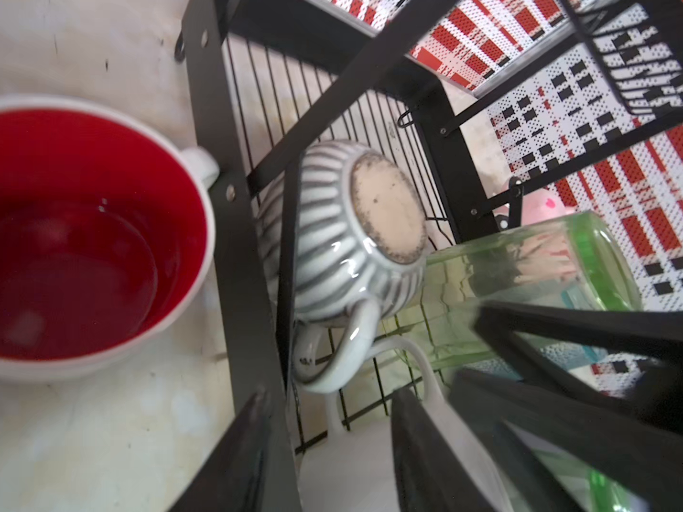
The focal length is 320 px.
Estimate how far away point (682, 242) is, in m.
0.516
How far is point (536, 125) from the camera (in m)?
0.668
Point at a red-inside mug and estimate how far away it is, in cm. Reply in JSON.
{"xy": [42, 229], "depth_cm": 15.2}
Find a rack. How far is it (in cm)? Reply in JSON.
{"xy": [262, 45], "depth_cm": 27.9}
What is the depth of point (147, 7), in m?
0.240
